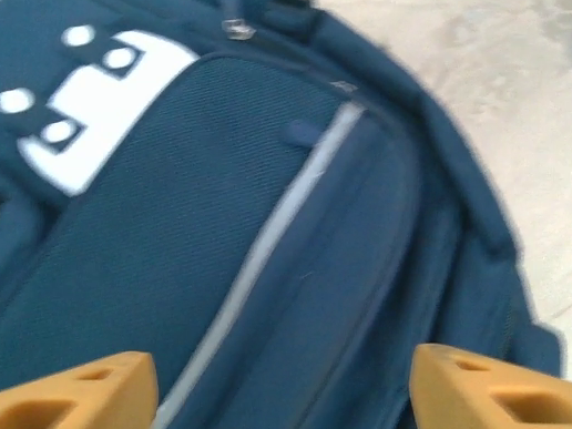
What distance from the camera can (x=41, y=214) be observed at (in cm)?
23.6

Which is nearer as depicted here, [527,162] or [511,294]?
[511,294]

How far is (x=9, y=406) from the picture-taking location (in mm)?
69

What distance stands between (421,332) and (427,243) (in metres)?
0.038

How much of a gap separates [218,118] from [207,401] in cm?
14.2

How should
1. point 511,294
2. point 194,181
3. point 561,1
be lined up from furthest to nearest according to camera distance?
point 561,1, point 194,181, point 511,294

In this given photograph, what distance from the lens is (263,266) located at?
0.191 metres

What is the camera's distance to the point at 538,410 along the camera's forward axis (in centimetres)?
7.3

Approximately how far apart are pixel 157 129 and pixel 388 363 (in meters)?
0.169

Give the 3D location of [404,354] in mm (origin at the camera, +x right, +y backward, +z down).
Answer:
(49, -180, 58)

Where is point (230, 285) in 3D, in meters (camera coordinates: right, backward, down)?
(-0.025, -0.195, 0.032)

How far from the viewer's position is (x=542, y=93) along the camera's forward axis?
294mm

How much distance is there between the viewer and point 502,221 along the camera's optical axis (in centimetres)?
17.7

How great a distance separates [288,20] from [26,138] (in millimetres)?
178

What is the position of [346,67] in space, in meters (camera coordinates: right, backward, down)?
(0.035, -0.250, -0.086)

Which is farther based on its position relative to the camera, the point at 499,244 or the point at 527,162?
the point at 527,162

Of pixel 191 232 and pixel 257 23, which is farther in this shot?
pixel 257 23

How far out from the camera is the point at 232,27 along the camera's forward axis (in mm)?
270

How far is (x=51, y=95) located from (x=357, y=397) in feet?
0.820

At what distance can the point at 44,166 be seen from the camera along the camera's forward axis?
0.812ft

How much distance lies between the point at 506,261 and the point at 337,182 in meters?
0.078

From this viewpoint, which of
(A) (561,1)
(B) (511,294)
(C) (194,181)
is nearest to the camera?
(B) (511,294)

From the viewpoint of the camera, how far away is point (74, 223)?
0.224 meters
